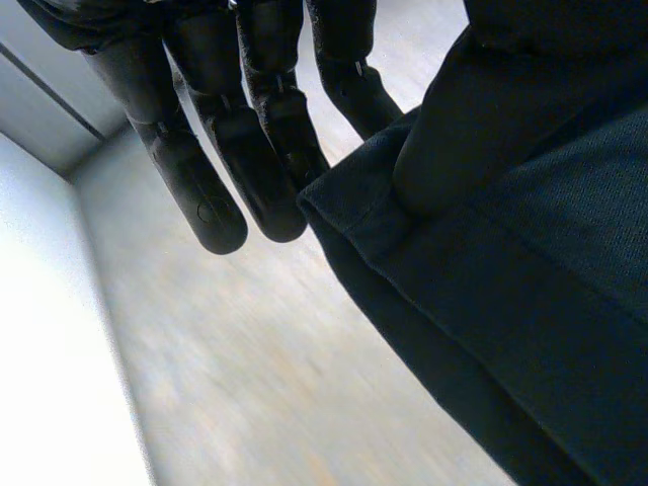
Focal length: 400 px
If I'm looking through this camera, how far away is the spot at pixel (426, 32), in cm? Somewhere near 89.7 cm.
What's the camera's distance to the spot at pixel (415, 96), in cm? Looks like 82.2 cm.
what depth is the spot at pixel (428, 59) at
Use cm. 85.2 cm, roughly.
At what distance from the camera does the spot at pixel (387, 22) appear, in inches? Roughly 38.1 in.
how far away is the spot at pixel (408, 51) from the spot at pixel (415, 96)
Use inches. 5.7 in or so.
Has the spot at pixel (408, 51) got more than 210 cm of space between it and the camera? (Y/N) N
